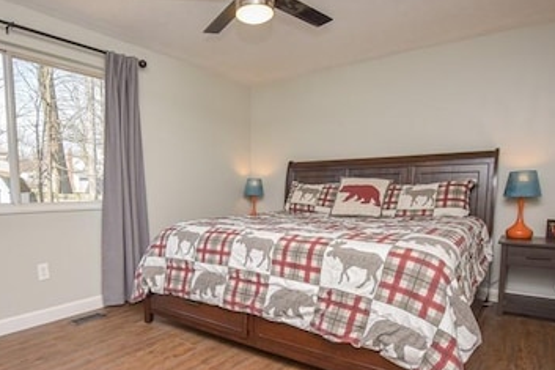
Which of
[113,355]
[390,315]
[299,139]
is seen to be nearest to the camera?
[390,315]

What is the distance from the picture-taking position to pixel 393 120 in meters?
4.18

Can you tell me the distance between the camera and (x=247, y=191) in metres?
4.68

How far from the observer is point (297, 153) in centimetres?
472

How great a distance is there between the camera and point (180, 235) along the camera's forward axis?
8.49 feet

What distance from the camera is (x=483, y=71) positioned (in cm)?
382

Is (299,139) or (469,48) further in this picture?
(299,139)

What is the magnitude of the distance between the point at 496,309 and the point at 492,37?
236 cm

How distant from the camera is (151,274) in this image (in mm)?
2627

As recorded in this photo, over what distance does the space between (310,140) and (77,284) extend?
3002 millimetres

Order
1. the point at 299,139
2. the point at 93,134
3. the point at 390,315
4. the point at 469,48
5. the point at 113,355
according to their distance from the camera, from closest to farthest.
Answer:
the point at 390,315
the point at 113,355
the point at 93,134
the point at 469,48
the point at 299,139

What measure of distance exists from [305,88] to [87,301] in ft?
11.0

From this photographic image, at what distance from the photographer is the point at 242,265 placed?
2.25 meters

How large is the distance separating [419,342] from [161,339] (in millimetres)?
1670

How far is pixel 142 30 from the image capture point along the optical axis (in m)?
3.26

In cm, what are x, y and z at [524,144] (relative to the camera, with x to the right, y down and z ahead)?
(205, -30, 365)

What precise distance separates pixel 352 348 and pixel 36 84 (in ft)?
9.71

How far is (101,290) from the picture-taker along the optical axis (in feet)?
10.1

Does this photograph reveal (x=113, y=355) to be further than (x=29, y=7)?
No

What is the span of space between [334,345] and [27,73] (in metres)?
2.93

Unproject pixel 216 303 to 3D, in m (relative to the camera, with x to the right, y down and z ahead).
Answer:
(-0.42, 0.78, 2.33)

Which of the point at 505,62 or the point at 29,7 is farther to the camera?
the point at 505,62

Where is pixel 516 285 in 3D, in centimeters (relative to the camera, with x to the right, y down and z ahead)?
(204, 93, 358)
